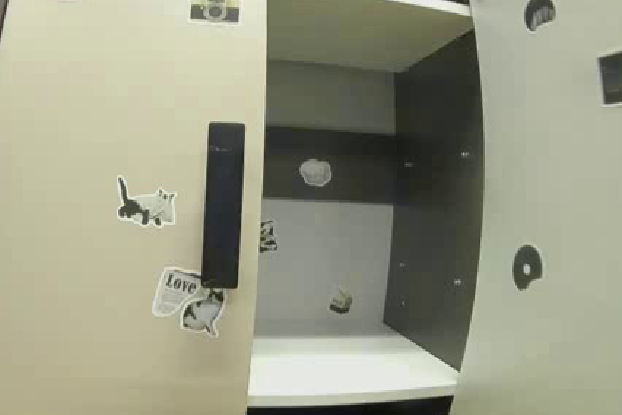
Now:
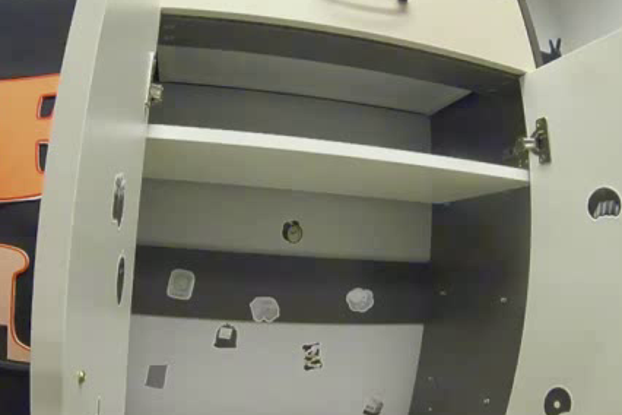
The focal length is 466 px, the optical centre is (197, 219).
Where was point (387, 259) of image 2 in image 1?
[345, 129]
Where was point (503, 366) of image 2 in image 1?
[469, 233]
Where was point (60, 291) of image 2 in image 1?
moved
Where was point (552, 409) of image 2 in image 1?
[522, 277]
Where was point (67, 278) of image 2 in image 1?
moved
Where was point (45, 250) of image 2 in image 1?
moved
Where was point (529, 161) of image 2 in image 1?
out of view
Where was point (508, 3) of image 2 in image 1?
out of view
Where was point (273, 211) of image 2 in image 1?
hidden
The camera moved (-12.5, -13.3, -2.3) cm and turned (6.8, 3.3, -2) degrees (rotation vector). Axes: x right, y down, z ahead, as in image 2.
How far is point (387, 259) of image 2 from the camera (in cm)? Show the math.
Same point in image 1: (345, 129)
Lens distortion: too large to triangulate
Depth by eye ≈ 74.1 cm
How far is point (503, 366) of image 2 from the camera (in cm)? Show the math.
Same point in image 1: (469, 233)
Lens distortion: too large to triangulate
Depth by eye ≈ 48.4 cm
